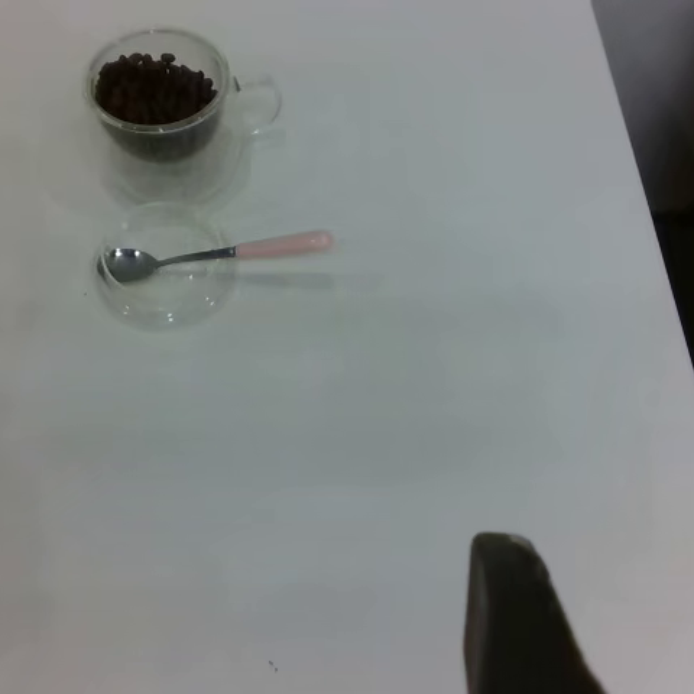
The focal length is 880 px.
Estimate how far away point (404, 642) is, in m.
0.45
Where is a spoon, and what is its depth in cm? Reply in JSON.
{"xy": [129, 263], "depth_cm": 55.2}
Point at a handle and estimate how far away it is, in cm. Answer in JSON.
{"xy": [308, 242], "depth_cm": 56.4}
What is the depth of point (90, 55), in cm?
63.0
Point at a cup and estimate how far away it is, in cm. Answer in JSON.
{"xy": [168, 143], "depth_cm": 53.0}
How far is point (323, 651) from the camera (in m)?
0.45
